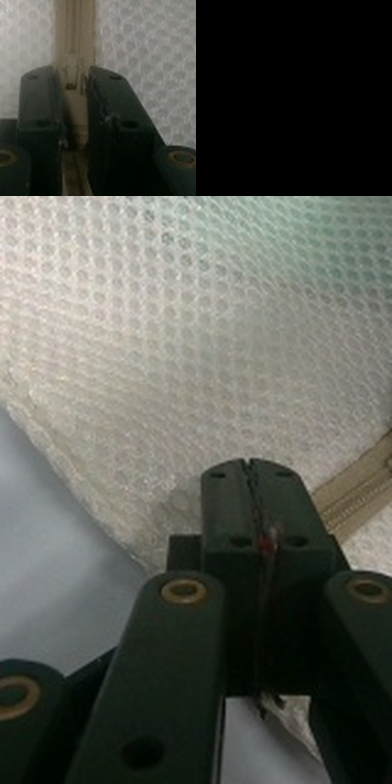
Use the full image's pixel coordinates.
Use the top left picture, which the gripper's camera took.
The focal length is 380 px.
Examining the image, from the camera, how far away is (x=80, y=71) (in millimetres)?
102

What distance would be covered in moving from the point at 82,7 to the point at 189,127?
4.6 centimetres

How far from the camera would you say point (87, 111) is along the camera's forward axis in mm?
99

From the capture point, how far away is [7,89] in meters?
0.10

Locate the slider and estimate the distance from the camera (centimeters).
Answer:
[77, 82], 10.1 centimeters

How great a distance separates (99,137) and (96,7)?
0.04 meters

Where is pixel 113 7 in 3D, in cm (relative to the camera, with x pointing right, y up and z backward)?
(0.4, 2.6, -10.9)

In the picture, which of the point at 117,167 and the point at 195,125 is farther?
the point at 195,125

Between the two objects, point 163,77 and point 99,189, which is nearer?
point 99,189

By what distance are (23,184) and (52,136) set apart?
13mm

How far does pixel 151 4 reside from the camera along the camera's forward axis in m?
0.13

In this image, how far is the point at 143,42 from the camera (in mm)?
121

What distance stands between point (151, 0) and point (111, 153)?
69 millimetres

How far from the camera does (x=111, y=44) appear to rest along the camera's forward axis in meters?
0.11

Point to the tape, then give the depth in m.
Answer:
(77, 21), 0.104 m

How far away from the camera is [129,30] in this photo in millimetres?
113

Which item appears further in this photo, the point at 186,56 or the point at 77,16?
the point at 186,56

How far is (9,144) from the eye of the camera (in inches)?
2.78

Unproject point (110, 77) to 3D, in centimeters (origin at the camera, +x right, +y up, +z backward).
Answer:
(0.3, 0.5, -9.6)
